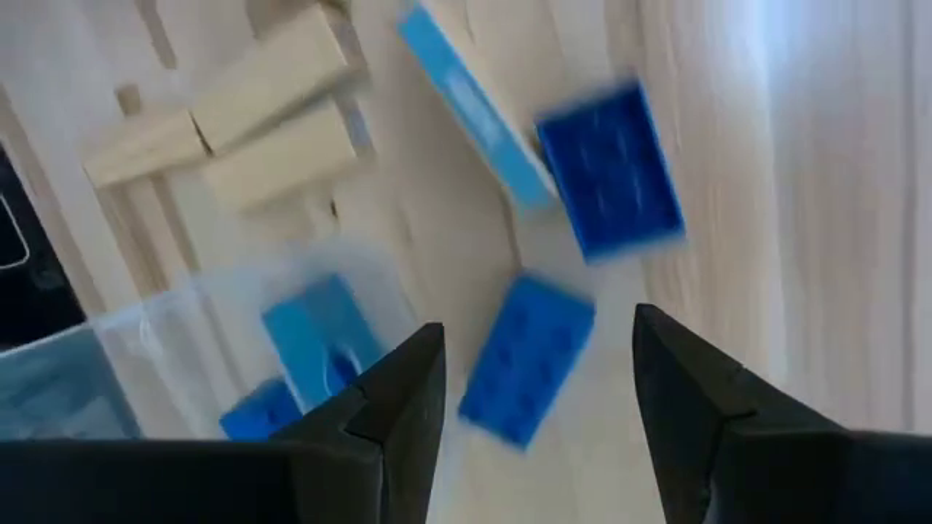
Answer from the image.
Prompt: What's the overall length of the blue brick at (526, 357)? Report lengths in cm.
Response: The estimated length of the blue brick at (526, 357) is 6.5 centimetres.

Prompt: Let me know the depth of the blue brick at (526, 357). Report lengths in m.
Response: Looking through the camera, the blue brick at (526, 357) is about 0.178 metres away.

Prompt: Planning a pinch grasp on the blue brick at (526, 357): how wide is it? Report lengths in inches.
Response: The real-world width of the blue brick at (526, 357) is close to 1.3 inches.

